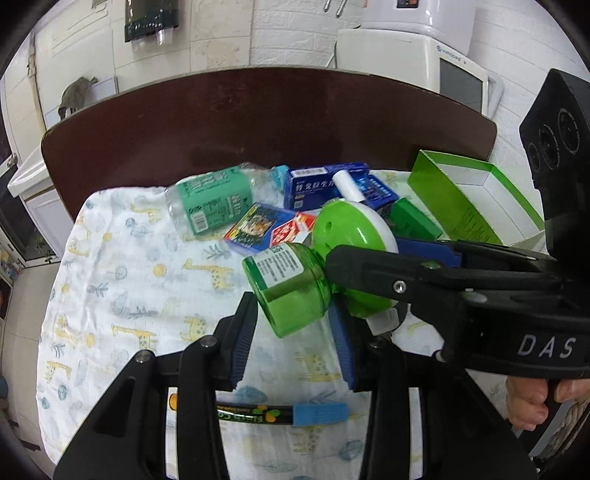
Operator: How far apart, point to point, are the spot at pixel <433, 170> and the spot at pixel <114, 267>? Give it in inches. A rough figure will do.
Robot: approximately 18 in
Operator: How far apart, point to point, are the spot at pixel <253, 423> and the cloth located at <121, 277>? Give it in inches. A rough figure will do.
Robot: approximately 8 in
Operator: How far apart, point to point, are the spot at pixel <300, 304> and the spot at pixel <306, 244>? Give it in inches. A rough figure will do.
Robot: approximately 4 in
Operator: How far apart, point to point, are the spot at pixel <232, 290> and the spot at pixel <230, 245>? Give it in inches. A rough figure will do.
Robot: approximately 2 in
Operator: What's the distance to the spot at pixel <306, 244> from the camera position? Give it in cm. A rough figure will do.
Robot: approximately 20 cm
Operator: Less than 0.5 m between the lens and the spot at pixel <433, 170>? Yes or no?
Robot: yes
